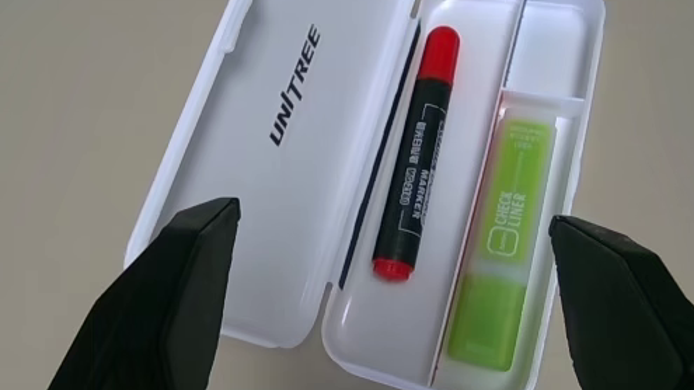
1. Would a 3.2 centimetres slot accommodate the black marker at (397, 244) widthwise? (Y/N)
Y
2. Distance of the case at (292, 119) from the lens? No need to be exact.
22 centimetres
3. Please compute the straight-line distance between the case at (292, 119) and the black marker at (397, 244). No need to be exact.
7 centimetres
